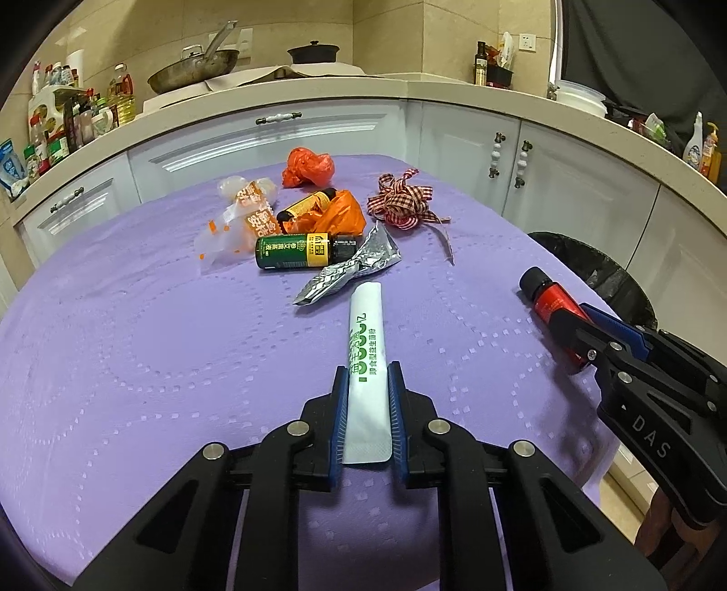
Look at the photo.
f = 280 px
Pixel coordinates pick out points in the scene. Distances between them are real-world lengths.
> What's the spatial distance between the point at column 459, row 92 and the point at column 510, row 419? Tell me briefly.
It's about 74.1 centimetres.
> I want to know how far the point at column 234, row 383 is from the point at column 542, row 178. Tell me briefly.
Best guess: 66.3 centimetres.
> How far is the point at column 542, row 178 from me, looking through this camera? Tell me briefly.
48.4 centimetres.
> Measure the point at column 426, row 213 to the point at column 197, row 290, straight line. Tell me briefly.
It comes to 19.1 centimetres.
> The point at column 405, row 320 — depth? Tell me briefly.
About 15.8 centimetres.
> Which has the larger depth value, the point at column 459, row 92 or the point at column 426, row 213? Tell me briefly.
I think the point at column 459, row 92.
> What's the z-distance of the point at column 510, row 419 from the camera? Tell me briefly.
It's about 11.1 centimetres away.
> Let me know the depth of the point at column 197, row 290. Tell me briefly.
Roughly 17.6 centimetres from the viewpoint.
